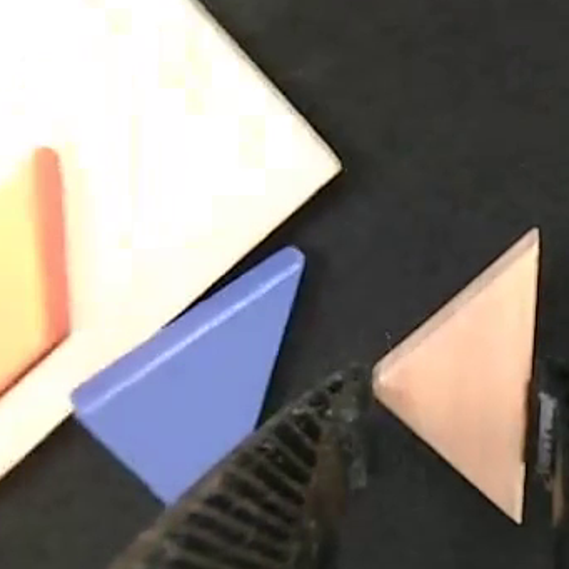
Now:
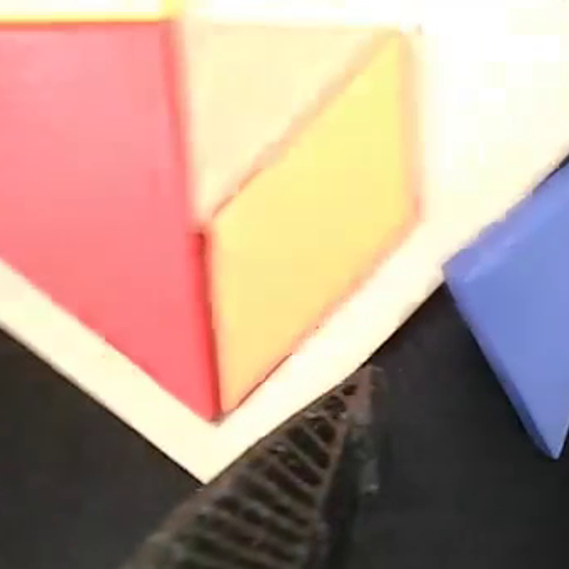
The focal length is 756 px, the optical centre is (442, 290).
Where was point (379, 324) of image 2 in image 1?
[27, 429]
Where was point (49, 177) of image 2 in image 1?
out of view
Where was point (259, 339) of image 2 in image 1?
out of view
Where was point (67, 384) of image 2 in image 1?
out of view
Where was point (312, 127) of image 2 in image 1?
out of view
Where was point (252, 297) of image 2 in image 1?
out of view
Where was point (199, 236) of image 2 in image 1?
out of view
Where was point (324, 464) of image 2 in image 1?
on the gripper
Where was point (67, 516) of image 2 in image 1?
out of view
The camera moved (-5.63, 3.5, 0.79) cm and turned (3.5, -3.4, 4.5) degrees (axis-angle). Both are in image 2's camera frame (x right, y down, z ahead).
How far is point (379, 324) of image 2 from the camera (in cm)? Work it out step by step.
Same point in image 1: (27, 429)
Lens distortion: small
With the camera's turn undone = (27, 429) rotated by (-3.5, 3.4, -4.5) degrees = (92, 503)
Parallax in x = 92 - 379 = -287 px
Pixels from centre = 92 - 442 = -350 px
Depth = (focal length * move right - pixels from centre * move ahead) / parallax = (756 * (-5.63) - (-350) * 0.79) / (-287) = (-4256.28 - (-276.5)) / (-287) = -3979.78 / (-287) = 13.9 cm
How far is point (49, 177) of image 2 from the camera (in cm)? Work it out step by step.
Same point in image 1: out of view, so can't triangulate
Depth ≈ 13.0 cm
